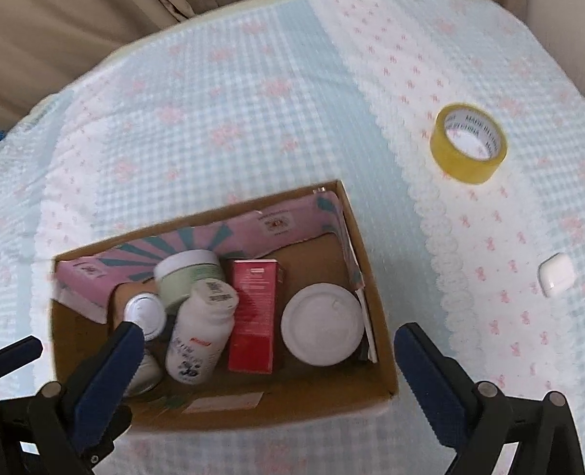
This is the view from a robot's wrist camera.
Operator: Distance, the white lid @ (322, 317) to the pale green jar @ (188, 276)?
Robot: 12.7 cm
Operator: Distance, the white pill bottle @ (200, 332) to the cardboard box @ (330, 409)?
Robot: 12.2 cm
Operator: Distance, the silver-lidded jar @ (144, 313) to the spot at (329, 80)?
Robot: 37.7 cm
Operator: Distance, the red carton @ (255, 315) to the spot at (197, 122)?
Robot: 29.2 cm
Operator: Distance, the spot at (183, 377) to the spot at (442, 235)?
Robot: 29.8 cm
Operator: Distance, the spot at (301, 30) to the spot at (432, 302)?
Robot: 46.0 cm
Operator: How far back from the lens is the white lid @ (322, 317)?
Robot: 23.7 cm
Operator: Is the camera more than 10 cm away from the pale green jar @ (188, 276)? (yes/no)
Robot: Yes
